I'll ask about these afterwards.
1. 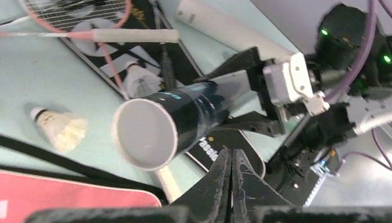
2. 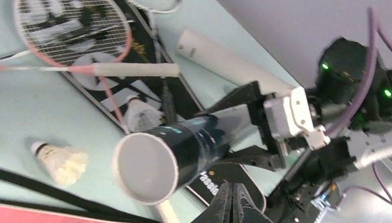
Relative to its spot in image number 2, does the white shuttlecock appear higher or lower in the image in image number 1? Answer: Higher
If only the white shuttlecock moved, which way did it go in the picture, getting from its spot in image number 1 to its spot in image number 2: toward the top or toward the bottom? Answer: Toward the bottom
